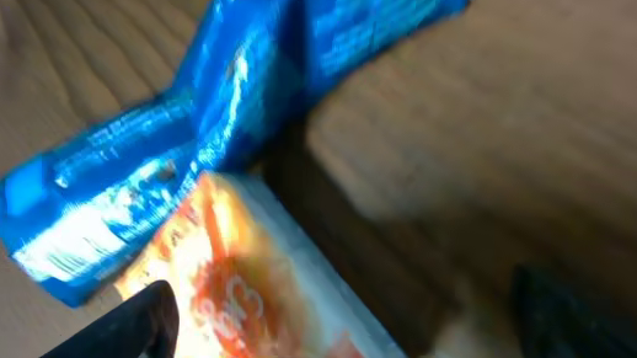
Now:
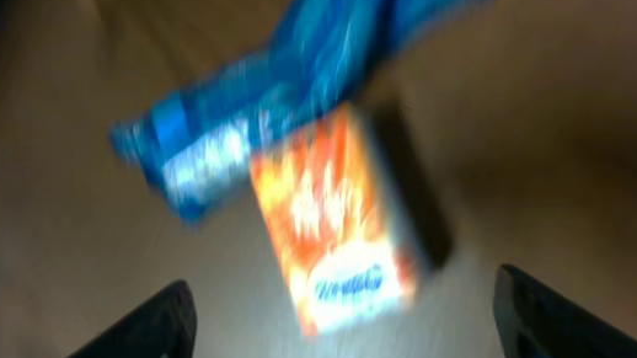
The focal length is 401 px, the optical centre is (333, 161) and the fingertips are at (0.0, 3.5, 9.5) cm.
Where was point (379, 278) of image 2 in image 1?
out of view
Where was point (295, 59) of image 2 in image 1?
[186, 118]
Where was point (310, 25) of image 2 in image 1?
[201, 72]
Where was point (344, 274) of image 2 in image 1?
out of view
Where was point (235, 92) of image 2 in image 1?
[104, 162]
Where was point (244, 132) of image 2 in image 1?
[108, 222]
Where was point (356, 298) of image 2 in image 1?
out of view
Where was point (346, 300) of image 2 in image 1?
out of view
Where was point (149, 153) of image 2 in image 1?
[2, 233]
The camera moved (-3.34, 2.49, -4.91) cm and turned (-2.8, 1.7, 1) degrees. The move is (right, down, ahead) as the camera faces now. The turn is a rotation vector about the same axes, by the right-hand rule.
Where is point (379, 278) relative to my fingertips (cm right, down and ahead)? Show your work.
In image 1: out of view, so can't triangulate
Depth by eye: about 13.5 cm
Right of the camera = (x - centre x) * depth / focal length = (379 - 333) * 13.5 / 401 = 1.5 cm
Down from the camera = (y - centre y) * depth / focal length = (278 - 161) * 13.5 / 401 = 3.9 cm
Offset = (right, down, depth) - fingertips = (1.5, 3.9, 13.5) - (0.0, 3.5, 9.5) = (1.5, 0.4, 4.0) cm
Between the fingers? no
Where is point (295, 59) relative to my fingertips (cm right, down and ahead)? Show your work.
In image 1: (186, 118)
Lens distortion: small
Without the rotation = (186, 118) rotated by (2.8, -1.7, -1) degrees = (170, 100)
Parallax in x = 170 - 295 = -125 px
Pixels from centre = 170 - 333 = -163 px
Depth = (focal length * move right - pixels from centre * move ahead) / parallax = (401 * (-3.34) - (-163) * (-4.91)) / (-125) = (-1339.34 - 800.33) / (-125) = -2139.67 / (-125) = 17.1 cm
Right of the camera = (x - centre x) * depth / focal length = (295 - 333) * 17.1 / 401 = -1.6 cm
Down from the camera = (y - centre y) * depth / focal length = (59 - 161) * 17.1 / 401 = -4.3 cm
Offset = (right, down, depth) - fingertips = (-1.6, -4.3, 17.1) - (0.0, 3.5, 9.5) = (-1.6, -7.8, 7.6) cm
Between the fingers? no
